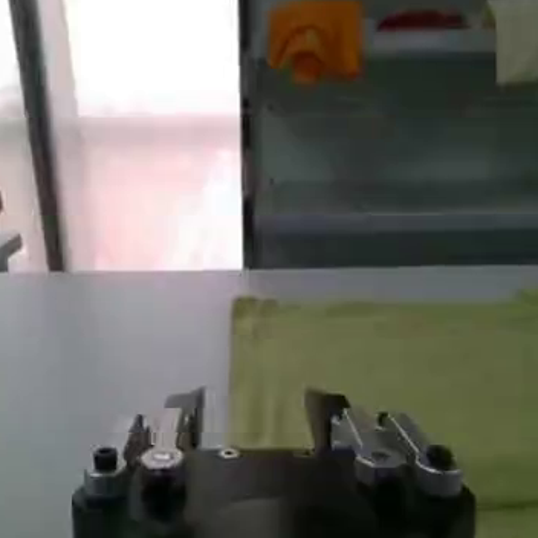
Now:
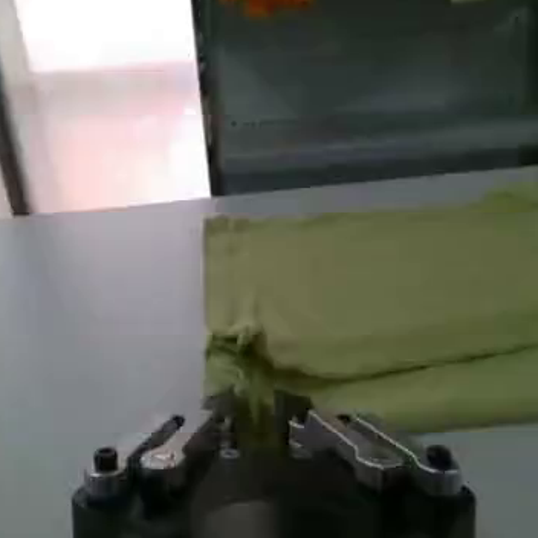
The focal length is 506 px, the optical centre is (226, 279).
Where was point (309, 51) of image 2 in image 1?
[351, 117]
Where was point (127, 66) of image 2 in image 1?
[172, 117]
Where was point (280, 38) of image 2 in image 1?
[323, 103]
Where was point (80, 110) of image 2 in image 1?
[122, 155]
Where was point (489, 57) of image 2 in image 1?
[532, 135]
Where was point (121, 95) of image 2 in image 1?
[163, 144]
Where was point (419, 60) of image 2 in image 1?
[460, 133]
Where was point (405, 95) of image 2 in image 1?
[444, 166]
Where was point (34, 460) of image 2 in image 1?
out of view
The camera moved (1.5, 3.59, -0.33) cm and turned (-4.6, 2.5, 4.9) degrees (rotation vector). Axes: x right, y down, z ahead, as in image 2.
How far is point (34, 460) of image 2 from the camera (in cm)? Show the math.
In image 1: out of view, so can't triangulate
Estimated depth ≈ 22.1 cm
